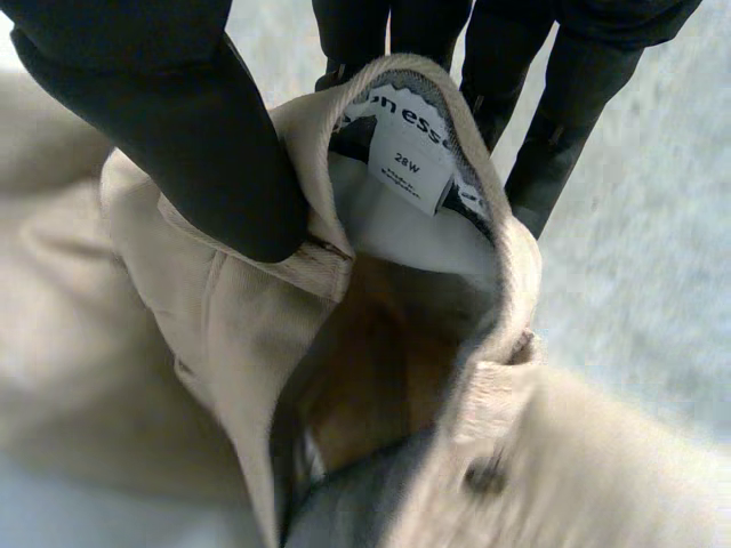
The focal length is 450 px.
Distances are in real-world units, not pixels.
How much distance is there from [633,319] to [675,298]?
5.2 centimetres

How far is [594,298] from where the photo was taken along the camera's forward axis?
570 mm

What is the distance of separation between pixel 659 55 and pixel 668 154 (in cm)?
12.1

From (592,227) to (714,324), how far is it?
175 mm

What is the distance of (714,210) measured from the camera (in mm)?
517

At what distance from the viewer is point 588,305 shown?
57.3cm

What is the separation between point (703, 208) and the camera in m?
0.520

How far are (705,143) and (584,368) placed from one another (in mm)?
303

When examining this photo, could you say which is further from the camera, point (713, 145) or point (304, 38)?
point (304, 38)

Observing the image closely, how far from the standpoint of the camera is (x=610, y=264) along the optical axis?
560 millimetres

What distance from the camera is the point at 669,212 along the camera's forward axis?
21.01 inches

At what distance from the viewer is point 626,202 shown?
551 mm

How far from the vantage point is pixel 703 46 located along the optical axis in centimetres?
51.8

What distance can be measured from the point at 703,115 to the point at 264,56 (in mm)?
622

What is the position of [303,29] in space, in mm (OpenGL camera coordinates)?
(-92, 381, -706)

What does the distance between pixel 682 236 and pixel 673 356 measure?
0.145 m

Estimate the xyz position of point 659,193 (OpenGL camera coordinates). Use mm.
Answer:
(359, 92, -536)

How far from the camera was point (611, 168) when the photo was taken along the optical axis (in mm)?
556

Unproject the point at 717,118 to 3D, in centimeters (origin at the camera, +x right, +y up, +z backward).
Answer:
(41.1, 17.6, -51.4)
